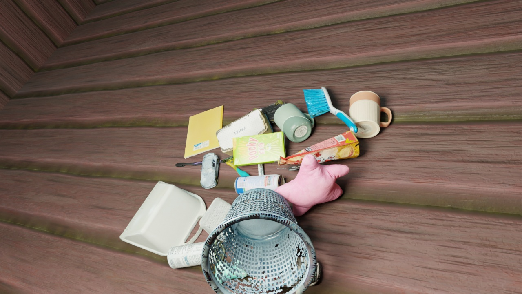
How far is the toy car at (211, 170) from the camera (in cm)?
118.1
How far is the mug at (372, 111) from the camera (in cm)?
103.0
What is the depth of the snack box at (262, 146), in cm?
110.6
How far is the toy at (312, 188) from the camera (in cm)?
91.3
